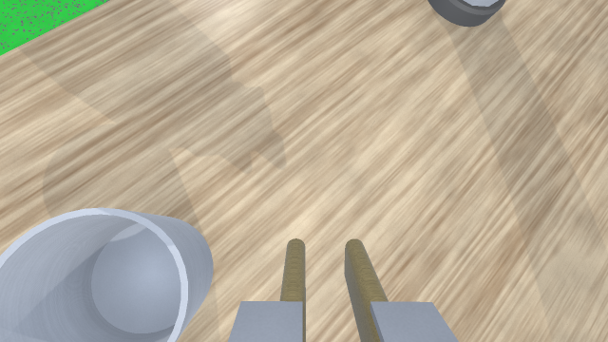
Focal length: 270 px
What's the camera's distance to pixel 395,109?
~256 mm

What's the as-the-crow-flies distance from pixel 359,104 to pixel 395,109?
~36 mm

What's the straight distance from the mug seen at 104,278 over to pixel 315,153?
~176 mm

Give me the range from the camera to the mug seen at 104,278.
~182 mm

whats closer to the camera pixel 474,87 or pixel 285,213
pixel 285,213

